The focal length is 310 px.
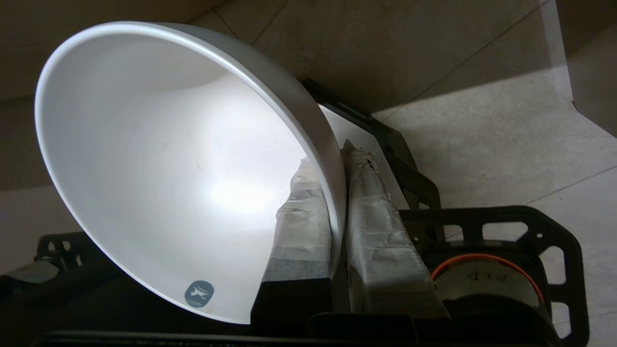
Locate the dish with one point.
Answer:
[168, 169]

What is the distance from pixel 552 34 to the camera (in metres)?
0.53

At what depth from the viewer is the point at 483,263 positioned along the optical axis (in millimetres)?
250

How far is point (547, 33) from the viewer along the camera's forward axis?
0.53 metres

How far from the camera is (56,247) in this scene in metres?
0.55

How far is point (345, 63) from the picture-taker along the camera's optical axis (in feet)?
2.18

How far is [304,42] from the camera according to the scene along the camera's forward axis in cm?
67.5

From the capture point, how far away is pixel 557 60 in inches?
21.22

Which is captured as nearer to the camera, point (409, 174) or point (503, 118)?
point (409, 174)

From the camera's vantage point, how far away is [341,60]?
665 millimetres

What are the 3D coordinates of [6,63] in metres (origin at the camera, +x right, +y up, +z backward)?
(-0.491, 0.179, -0.496)

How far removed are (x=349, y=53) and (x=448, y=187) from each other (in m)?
0.37

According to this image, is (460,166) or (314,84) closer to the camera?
(314,84)

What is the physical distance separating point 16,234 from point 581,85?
1328 mm

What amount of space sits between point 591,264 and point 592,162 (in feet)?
0.83

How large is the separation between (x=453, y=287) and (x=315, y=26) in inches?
23.13

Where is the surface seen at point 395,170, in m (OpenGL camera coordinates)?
(0.140, 0.007, -0.508)

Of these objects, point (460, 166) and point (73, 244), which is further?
point (460, 166)
